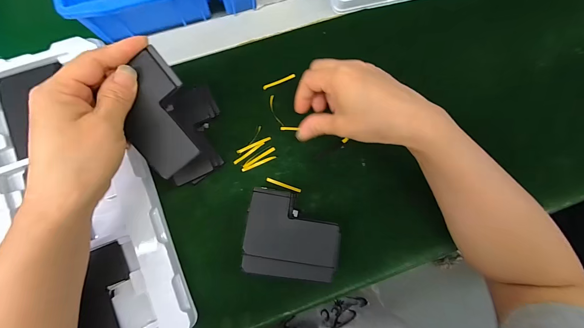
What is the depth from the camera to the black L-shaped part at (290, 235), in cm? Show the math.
Edge pixels: (245, 228), (340, 242)
Actual size across the view: about 9.8 cm
Size in the image = sqrt((340 - 245)^2 + (242 - 228)^2) = 96 px
Focal length: about 260 px
Depth = focal length * actual size / size in the image = 260 * 9.8 / 96 = 26.5 cm
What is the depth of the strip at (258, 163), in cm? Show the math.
Edge pixels: (241, 171), (275, 156)
Actual size across the view: about 4.0 cm
Size in the image = sqrt((275 - 241)^2 + (171 - 156)^2) = 37 px
Depth = focal length * actual size / size in the image = 260 * 4.0 / 37 = 28.1 cm
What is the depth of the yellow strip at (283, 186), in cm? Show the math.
Edge pixels: (265, 178), (301, 191)
Actual size across the view: about 4.1 cm
Size in the image = sqrt((301 - 265)^2 + (191 - 178)^2) = 38 px
Depth = focal length * actual size / size in the image = 260 * 4.1 / 38 = 28.1 cm
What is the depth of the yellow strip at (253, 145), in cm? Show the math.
Edge pixels: (236, 152), (270, 137)
Actual size across the view: about 4.1 cm
Size in the image = sqrt((270 - 236)^2 + (152 - 137)^2) = 37 px
Depth = focal length * actual size / size in the image = 260 * 4.1 / 37 = 28.8 cm
